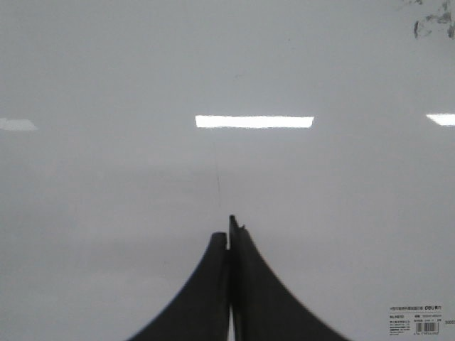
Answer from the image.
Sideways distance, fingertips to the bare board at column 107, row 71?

That's 11.0 cm to the left.

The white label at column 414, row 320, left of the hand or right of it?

For the white label at column 414, row 320, it's right.

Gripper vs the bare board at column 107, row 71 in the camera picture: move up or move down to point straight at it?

That's a move up.

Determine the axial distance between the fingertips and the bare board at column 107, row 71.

22.4 cm forward.

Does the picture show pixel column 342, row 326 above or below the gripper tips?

Pixel column 342, row 326 appears below the gripper tips in the picture.

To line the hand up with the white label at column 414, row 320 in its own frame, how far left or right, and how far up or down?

You'd move 16.2 cm to the right and 16.9 cm down.

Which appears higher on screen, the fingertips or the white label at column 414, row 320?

In the 2D image, the fingertips appear higher than the white label at column 414, row 320.

